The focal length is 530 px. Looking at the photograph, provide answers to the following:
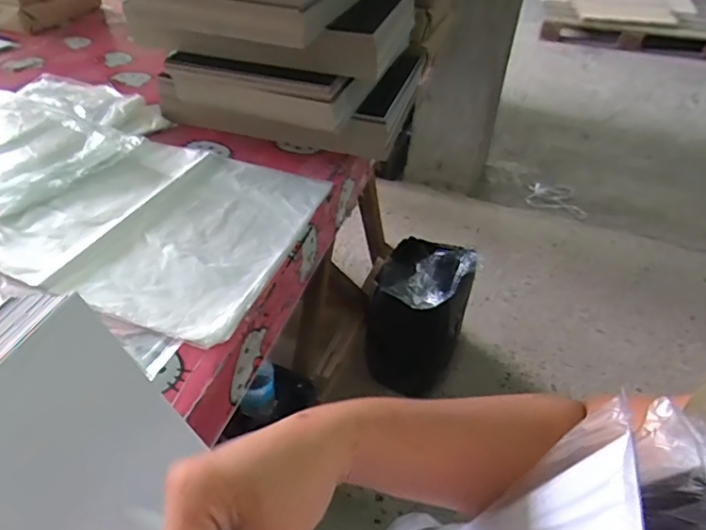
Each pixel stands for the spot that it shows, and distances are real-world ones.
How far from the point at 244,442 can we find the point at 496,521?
162 millimetres

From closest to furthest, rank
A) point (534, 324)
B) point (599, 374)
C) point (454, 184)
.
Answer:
point (599, 374) < point (534, 324) < point (454, 184)

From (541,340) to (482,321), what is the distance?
186 millimetres

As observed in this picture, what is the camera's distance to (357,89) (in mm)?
724

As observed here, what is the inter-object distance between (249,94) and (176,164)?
0.14m

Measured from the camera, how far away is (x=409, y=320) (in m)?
1.30

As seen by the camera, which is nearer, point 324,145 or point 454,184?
point 324,145

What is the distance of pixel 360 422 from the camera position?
27.1cm

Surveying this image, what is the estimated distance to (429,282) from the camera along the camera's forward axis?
136.9cm

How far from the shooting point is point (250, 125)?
775mm

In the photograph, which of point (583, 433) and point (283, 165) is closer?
point (583, 433)

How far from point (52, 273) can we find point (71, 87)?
447 millimetres

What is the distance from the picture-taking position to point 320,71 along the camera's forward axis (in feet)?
2.38

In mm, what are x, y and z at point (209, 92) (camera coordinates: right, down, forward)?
(-204, -245, 736)

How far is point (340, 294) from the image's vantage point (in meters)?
1.36

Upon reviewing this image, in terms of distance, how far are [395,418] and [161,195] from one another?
0.51 meters

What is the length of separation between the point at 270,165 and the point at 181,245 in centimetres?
22.3

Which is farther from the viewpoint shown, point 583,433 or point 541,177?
point 541,177

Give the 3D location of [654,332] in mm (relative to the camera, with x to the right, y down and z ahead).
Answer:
(929, 208, 1694)

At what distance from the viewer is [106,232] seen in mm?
618

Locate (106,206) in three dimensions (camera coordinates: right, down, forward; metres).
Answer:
(-0.314, -0.075, 0.650)

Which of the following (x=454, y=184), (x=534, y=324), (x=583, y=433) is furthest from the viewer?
(x=454, y=184)

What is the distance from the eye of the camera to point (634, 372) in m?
1.57
